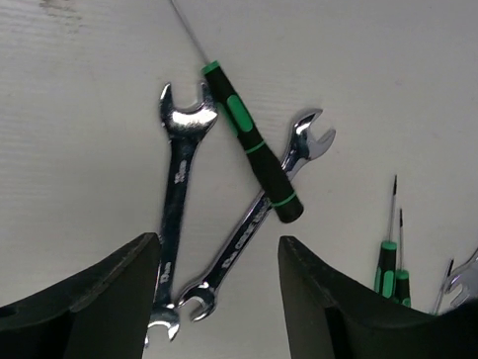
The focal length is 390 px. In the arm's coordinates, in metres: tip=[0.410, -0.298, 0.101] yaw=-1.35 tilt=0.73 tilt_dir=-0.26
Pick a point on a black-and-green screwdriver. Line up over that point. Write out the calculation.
Black-and-green screwdriver: pixel (252, 158)
Spot straight below the gripper: (173, 198)
Offset right in the image ≈ 0.041 m
Offset up in the image ≈ 0.023 m
Image right, in the arm's axes = (cos(yaw), sin(yaw)) = (cos(-1.35), sin(-1.35)) = (0.219, -0.976)
Image up, in the arm's axes = (-sin(yaw), cos(yaw)) = (0.976, 0.219)
Move = offset right × image right + offset up × image up = 0.041 × (0.219, -0.976) + 0.023 × (0.976, 0.219) = (0.031, -0.035) m
Target = tip + move = (0.410, -0.298) + (0.031, -0.035) = (0.441, -0.333) m
Distance to move = √(0.031² + (-0.035)²) = 0.047 m
Lined up to begin with (within 0.02 m)? 0.047 ≥ 0.02, so no
